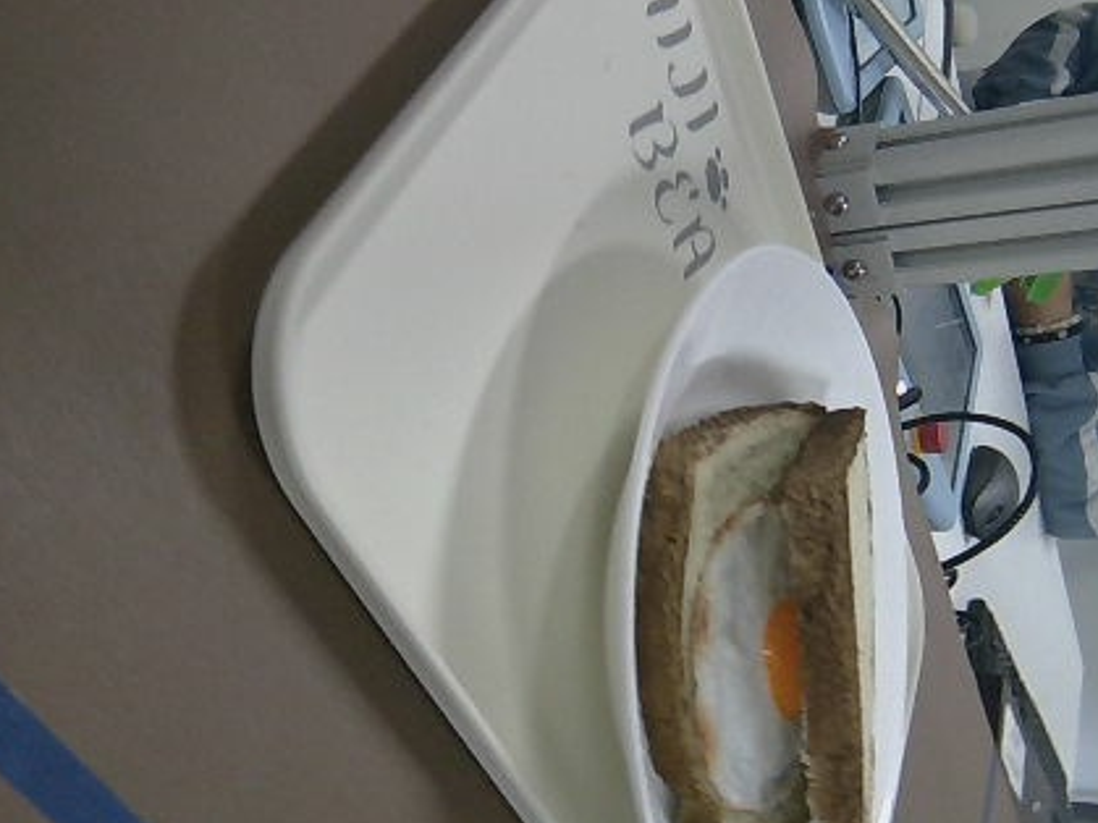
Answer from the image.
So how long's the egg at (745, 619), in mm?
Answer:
87mm
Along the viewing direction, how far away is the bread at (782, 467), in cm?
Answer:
35.0cm
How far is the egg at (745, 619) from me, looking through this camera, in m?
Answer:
0.343m
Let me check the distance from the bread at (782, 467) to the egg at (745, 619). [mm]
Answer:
45mm
